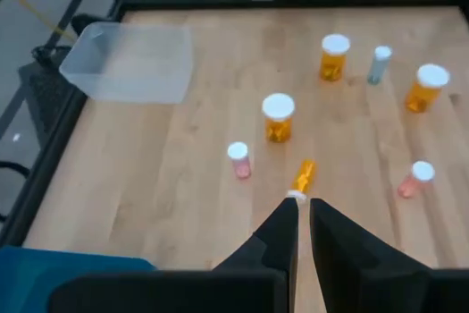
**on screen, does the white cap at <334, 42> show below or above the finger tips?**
above

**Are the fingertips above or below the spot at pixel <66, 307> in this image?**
above

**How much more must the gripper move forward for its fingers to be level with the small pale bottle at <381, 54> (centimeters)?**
39.1cm

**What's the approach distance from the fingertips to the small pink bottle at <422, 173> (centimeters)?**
22.9cm

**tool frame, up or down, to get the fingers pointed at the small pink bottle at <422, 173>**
down

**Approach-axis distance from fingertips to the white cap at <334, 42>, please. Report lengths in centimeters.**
40.7cm

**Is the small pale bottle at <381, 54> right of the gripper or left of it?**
right

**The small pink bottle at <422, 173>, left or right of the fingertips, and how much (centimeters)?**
16.4cm to the right

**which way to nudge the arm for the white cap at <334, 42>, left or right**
right

